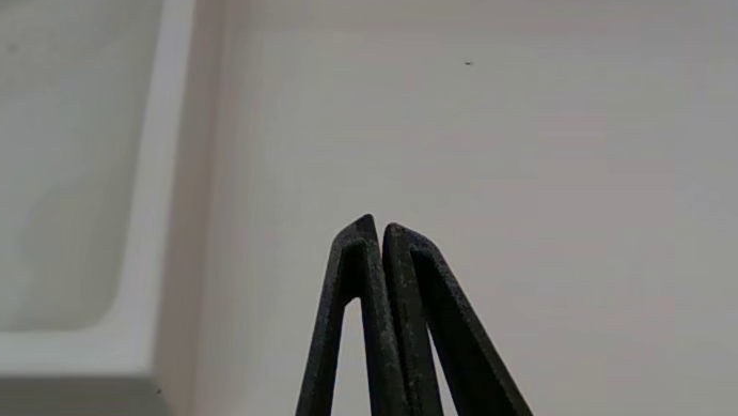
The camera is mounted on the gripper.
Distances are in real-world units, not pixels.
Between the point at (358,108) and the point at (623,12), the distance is 0.168 m.
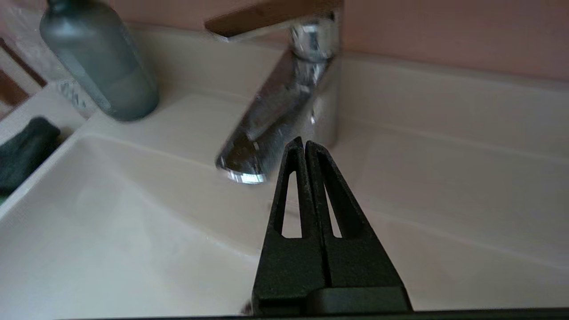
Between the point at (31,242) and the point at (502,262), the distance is 0.479 m.
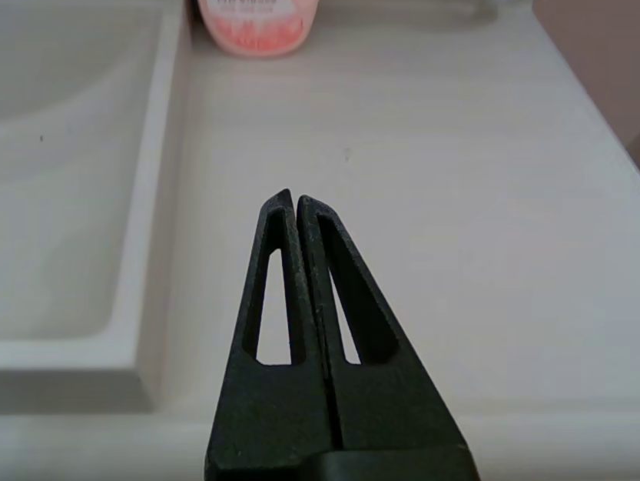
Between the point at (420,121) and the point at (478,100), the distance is 0.064 m.
